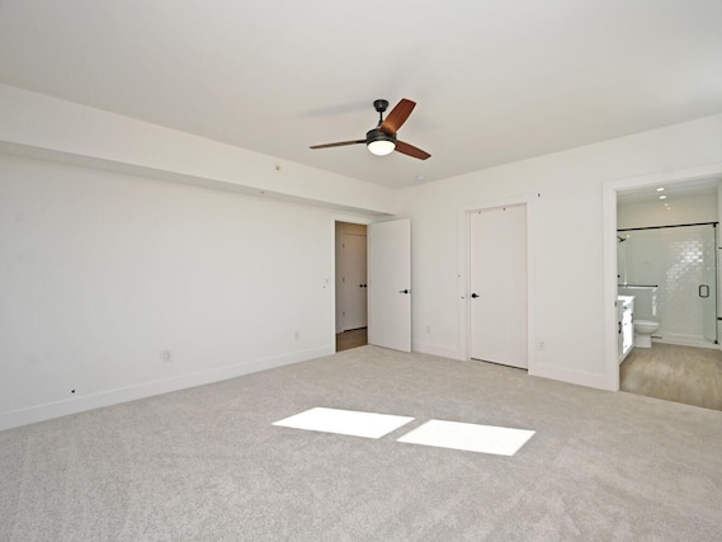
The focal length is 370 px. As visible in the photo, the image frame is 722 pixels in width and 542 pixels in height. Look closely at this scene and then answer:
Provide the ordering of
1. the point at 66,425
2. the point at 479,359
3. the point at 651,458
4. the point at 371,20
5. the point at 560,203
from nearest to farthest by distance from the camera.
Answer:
the point at 371,20, the point at 651,458, the point at 66,425, the point at 560,203, the point at 479,359

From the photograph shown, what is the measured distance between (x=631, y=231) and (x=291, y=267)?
590cm

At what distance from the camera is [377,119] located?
10.2 ft

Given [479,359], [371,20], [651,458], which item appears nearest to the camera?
[371,20]

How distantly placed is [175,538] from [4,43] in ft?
9.39

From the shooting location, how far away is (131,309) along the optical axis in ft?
11.7

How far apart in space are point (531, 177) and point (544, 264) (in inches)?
40.7

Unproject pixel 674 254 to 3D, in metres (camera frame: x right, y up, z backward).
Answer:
(5.15, 0.27, -5.86)

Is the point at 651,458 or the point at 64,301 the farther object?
the point at 64,301

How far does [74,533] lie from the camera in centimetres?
174

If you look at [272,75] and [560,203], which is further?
[560,203]

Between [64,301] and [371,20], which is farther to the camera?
[64,301]

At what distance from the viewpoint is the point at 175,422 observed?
2993mm

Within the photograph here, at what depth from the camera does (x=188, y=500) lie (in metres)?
1.96

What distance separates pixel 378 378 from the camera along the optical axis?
410 cm

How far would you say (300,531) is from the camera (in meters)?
1.72

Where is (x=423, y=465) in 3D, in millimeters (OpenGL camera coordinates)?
(389, -1207, -2269)

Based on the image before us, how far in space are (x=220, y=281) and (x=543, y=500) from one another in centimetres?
361

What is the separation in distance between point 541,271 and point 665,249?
3.51 metres

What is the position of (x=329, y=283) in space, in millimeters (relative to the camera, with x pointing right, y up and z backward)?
(-453, -182, -5321)

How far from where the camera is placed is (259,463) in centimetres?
232

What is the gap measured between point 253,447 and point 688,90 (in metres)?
4.05

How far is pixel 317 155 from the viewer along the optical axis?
13.5ft
